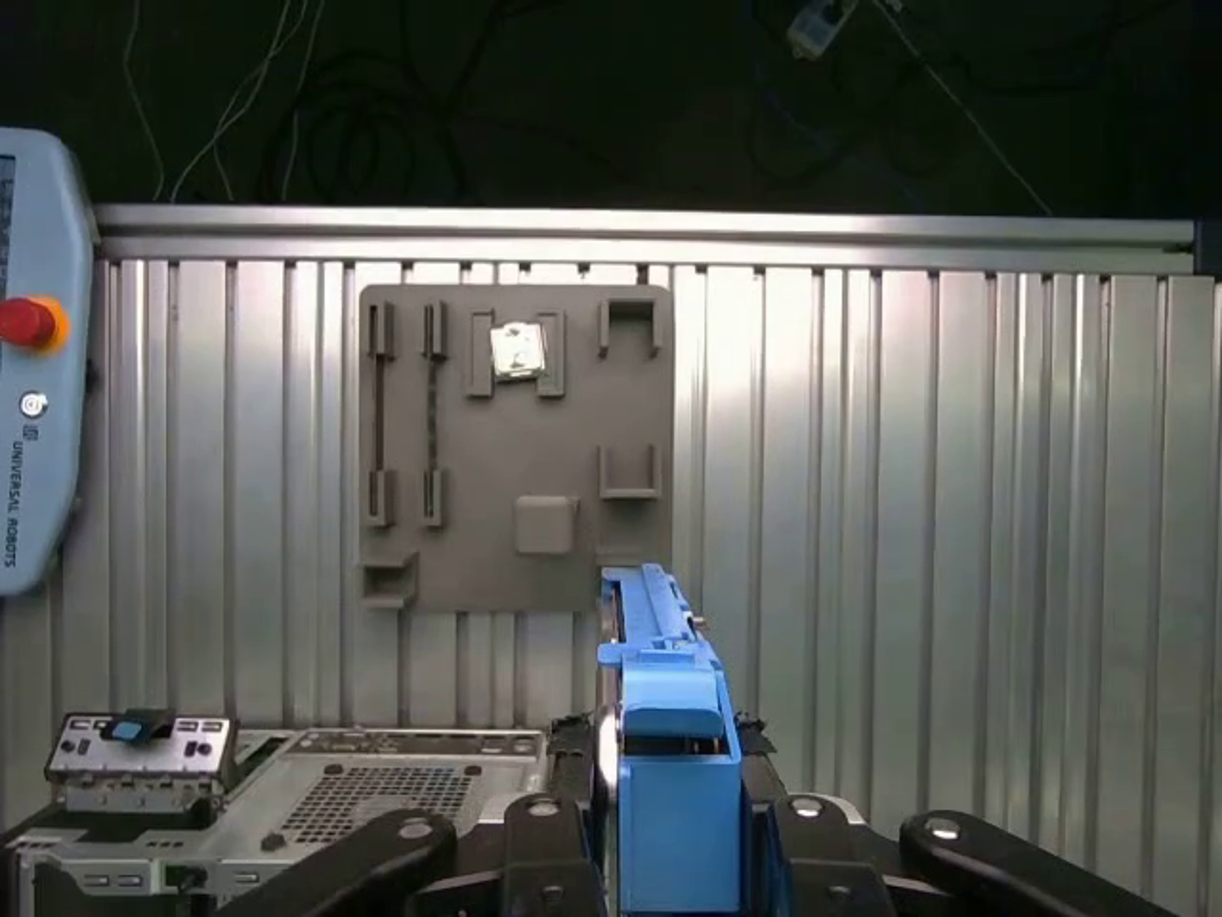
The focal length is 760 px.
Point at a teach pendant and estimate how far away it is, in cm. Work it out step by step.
Position in the image: (31, 365)
Opposite edges: (48, 134), (48, 570)
Span in pixels = 570 - 134 = 436 px
Real span ≈ 27.5 cm
Distance = focal length * real span / span in pixels = 760 * 27.5 / 436 = 47.9 cm
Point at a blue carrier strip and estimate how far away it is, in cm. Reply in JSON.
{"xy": [671, 725], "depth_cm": 13.1}
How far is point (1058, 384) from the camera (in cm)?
51.4
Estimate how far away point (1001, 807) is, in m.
0.517
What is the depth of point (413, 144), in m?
1.311
